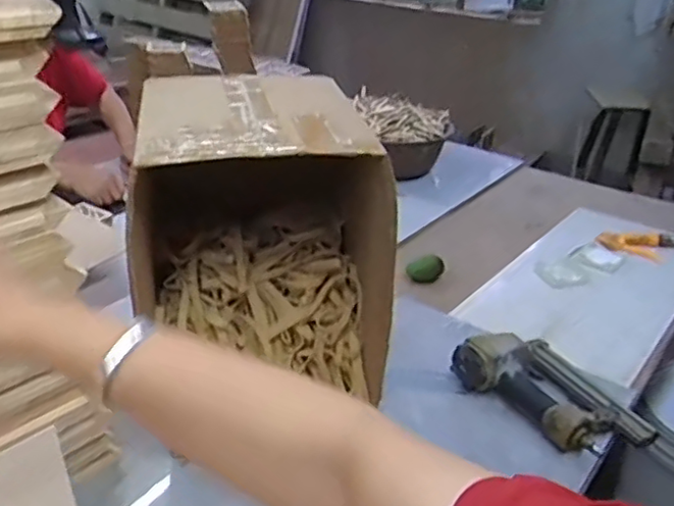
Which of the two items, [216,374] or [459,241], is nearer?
[216,374]

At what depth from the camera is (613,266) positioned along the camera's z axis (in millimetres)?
1200

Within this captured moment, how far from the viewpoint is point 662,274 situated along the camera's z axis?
120.0 cm

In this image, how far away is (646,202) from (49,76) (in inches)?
54.01

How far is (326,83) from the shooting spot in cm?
84.1

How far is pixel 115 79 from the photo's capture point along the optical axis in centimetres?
255.1

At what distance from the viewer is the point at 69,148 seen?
207.6cm

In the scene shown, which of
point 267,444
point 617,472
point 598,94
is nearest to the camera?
point 267,444

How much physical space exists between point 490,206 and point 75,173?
88.9cm

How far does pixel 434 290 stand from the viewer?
119.3cm

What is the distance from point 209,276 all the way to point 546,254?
0.675 m

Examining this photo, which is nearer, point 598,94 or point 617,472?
point 617,472

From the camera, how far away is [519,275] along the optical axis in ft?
3.838

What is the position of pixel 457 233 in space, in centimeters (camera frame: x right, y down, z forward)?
(26.2, -4.3, 143.2)

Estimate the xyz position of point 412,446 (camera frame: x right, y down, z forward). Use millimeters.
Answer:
(43, 109, 371)

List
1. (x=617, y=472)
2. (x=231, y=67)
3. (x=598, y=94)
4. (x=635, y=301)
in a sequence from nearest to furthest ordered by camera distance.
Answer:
(x=635, y=301), (x=617, y=472), (x=231, y=67), (x=598, y=94)

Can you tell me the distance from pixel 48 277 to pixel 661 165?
2.171 metres

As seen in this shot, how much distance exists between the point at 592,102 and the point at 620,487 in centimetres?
149.0

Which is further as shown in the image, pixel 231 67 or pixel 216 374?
pixel 231 67

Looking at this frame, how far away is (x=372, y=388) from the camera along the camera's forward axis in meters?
0.828

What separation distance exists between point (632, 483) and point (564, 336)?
425mm

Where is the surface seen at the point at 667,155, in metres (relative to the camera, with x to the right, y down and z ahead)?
(1.097, -0.323, 2.188)

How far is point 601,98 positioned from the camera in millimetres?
2343
